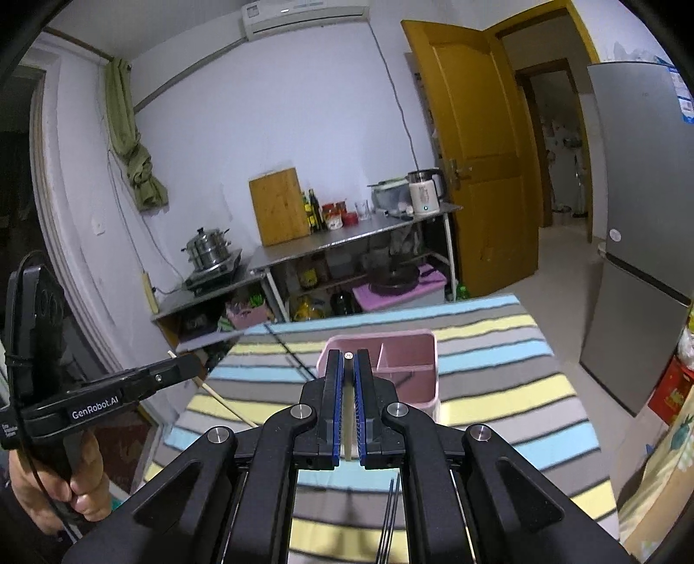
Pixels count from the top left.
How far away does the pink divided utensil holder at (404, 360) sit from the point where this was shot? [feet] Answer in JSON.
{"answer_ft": 1.2}

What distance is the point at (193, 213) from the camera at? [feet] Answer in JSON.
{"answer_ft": 5.0}

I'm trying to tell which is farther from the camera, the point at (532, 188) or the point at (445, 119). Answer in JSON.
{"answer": "point at (532, 188)"}

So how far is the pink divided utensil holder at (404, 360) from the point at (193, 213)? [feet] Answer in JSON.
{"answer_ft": 5.6}

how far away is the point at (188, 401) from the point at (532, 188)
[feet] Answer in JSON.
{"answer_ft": 9.1}

